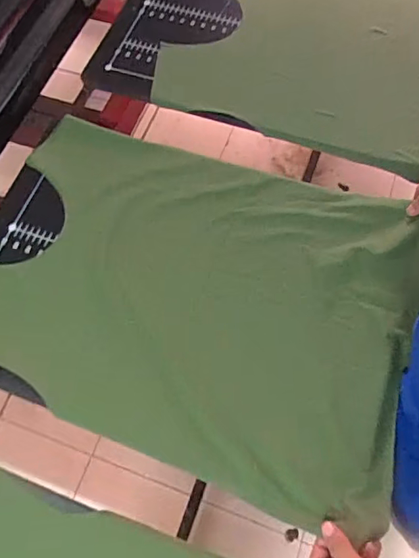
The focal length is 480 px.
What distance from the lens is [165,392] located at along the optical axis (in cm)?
64.9

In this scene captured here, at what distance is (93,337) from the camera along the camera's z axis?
0.682m

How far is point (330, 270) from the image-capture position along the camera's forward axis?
0.643 meters

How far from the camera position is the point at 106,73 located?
791 millimetres

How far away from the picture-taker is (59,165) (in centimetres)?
73.1

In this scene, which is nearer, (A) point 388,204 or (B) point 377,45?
(A) point 388,204

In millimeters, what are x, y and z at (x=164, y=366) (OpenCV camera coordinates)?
(-58, 112, 660)

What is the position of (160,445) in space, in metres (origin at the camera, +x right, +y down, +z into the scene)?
(-0.057, 0.199, 0.621)

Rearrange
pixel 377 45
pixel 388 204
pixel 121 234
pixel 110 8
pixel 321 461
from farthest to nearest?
pixel 377 45
pixel 110 8
pixel 121 234
pixel 388 204
pixel 321 461

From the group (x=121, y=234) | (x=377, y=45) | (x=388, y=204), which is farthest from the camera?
(x=377, y=45)

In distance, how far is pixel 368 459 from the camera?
1.888 feet

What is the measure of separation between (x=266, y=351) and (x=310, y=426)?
104 millimetres

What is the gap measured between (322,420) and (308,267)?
0.633 ft

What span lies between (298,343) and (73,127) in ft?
1.500

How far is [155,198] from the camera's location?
70.6 centimetres

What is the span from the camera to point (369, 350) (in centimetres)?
60.7

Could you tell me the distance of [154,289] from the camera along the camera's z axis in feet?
2.258

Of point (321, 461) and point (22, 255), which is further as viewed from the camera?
point (22, 255)

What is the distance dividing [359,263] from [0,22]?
2.473 feet

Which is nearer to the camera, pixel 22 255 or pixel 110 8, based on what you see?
pixel 22 255

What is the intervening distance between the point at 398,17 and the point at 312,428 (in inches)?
39.31

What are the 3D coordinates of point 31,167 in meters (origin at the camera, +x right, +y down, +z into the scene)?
(-0.272, -0.173, 0.756)

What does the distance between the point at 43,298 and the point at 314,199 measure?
40.1 centimetres
